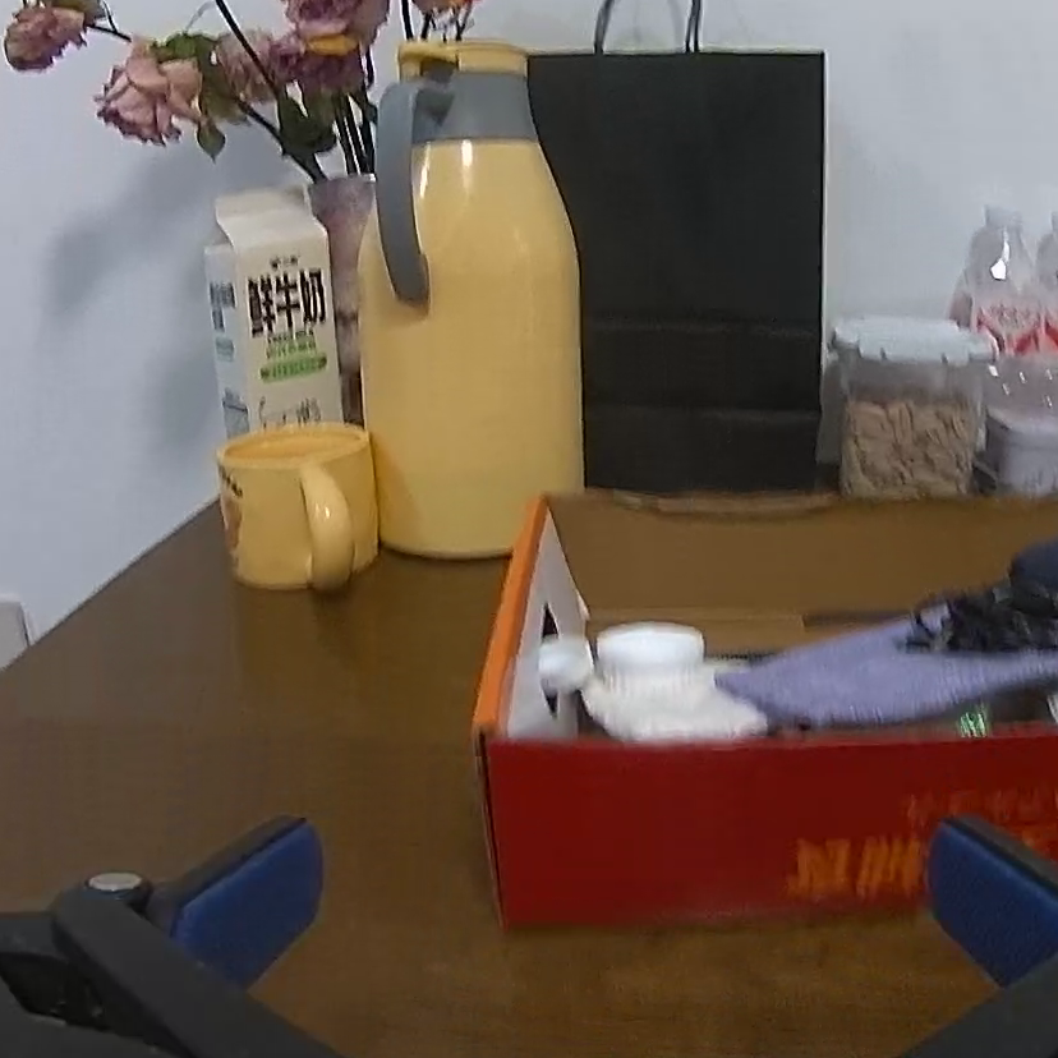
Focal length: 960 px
depth of the milk carton located at (267, 262)
Answer in cm. No need to be exact. Write numbers in words.
Sixty centimetres

The yellow jug located at (467, 325) — how wide is it in reality, in cm? No need to be exact. Write numbers in words.
Thirteen centimetres

i need the depth for the black paper bag located at (686, 164)
Answer in cm. No need to be exact. Write numbers in words.
Sixty-three centimetres

How far into the scene is the yellow jug located at (467, 325), counting from the camera, in cm? No need to be exact. Write numbers in words.
Fifty-three centimetres

the depth at the yellow mug located at (297, 487), in cm? No need to be exact. Write numbers in words.
Fifty-one centimetres

